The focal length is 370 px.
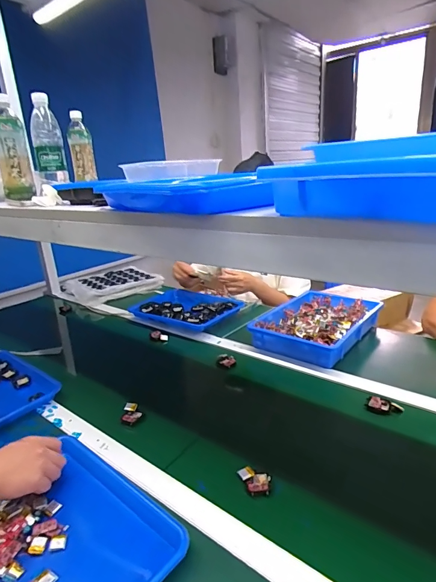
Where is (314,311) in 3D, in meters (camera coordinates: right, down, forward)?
(0.274, 0.058, 1.047)

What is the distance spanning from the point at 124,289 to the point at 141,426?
0.77 metres

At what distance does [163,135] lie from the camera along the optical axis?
230.1 centimetres

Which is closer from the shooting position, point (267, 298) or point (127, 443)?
point (127, 443)

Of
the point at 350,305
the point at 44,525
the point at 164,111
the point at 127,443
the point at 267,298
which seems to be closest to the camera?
the point at 44,525

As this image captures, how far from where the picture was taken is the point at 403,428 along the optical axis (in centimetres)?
67.4

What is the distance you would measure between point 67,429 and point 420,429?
65.2 cm

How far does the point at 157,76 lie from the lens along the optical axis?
2.16 meters

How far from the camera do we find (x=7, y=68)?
1149 mm

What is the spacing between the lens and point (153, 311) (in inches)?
45.85

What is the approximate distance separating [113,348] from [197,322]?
1.385 ft

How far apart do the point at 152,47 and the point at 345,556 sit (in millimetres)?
2450

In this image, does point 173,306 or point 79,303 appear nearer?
point 173,306

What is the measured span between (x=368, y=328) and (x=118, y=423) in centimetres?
67.7

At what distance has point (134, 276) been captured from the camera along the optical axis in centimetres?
149.9

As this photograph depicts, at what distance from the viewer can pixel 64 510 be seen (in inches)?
20.86

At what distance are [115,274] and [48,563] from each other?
3.818 ft

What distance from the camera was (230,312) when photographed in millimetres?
1124

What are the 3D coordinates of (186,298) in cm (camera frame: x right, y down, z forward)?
(-11.1, 2.7, 130.7)

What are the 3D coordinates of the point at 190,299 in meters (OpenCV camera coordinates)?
(-0.098, 0.029, 1.312)

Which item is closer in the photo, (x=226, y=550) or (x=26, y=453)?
(x=226, y=550)

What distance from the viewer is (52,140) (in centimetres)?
80.2

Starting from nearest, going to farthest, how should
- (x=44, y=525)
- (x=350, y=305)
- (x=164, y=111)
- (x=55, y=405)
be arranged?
(x=44, y=525) → (x=55, y=405) → (x=350, y=305) → (x=164, y=111)
